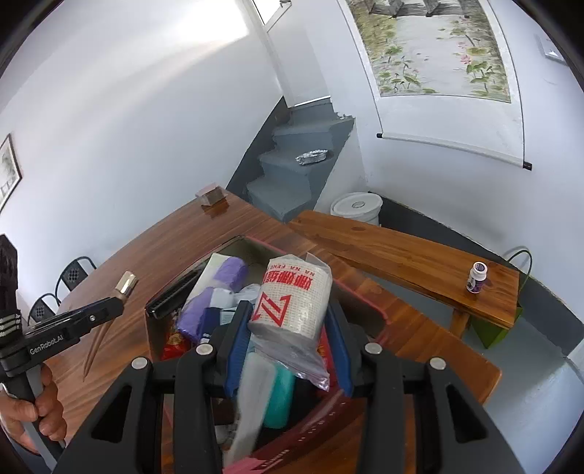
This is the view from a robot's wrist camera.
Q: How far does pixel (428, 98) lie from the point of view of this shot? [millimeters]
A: Approximately 646 millimeters
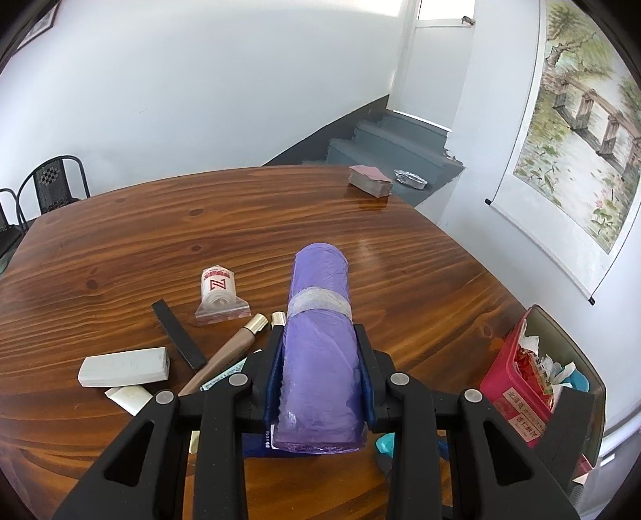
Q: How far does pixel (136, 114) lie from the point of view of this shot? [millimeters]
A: Approximately 1050 millimeters
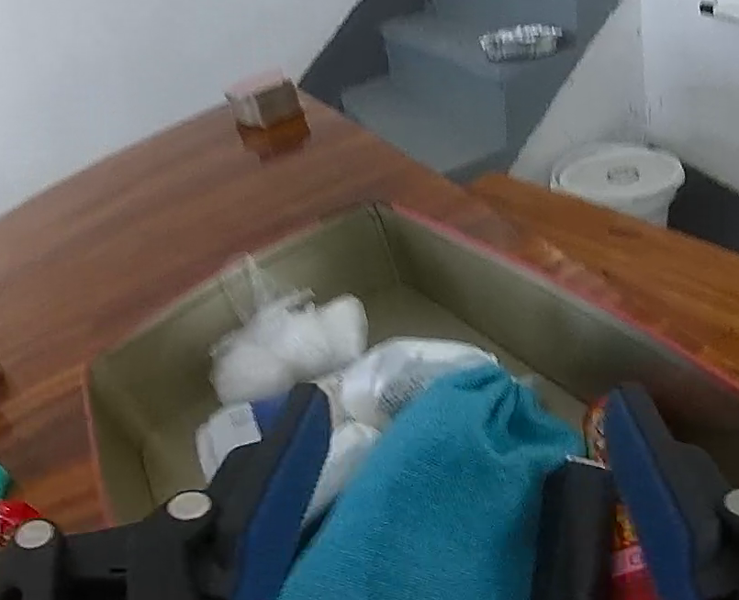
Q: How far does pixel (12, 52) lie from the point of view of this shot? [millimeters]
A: Approximately 1519 millimeters
